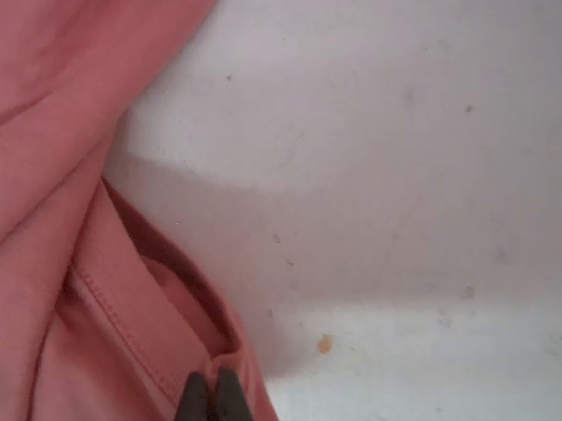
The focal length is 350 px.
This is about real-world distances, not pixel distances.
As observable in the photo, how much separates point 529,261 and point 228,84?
0.480 feet

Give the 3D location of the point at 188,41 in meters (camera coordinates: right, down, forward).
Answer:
(-0.044, -0.074, 0.155)

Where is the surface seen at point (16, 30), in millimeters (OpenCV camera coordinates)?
(-111, -71, 126)

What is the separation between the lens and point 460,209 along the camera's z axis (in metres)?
0.172

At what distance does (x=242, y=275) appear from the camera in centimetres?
15.7

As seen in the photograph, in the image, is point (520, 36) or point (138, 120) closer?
point (138, 120)

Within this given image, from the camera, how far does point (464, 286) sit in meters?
0.170

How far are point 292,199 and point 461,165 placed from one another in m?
0.074

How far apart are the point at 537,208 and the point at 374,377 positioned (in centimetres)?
9.6

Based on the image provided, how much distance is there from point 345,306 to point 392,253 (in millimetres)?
29

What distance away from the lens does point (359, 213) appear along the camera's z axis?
166 millimetres

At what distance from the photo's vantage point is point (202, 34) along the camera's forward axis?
15.6cm

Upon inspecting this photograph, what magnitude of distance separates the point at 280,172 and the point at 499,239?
96 mm

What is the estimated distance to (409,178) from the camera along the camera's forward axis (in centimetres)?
16.9

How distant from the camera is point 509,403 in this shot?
171 millimetres

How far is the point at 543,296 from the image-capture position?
175 mm

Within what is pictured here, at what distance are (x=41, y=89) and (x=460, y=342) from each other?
203mm

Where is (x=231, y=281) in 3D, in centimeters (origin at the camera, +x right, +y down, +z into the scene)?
(-2.3, 2.9, 15.7)

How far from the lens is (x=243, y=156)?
0.159 m

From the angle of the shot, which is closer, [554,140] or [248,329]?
[248,329]

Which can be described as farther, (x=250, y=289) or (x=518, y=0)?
(x=518, y=0)
